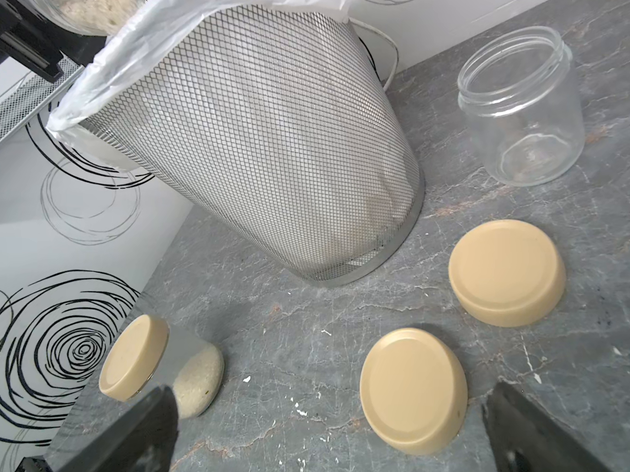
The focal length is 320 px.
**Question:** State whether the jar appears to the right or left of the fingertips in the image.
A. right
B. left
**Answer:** A.

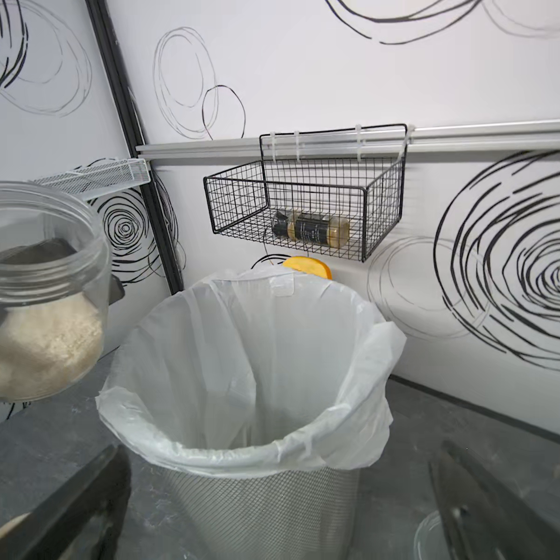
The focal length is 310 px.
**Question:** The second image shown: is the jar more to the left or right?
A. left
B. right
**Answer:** A.

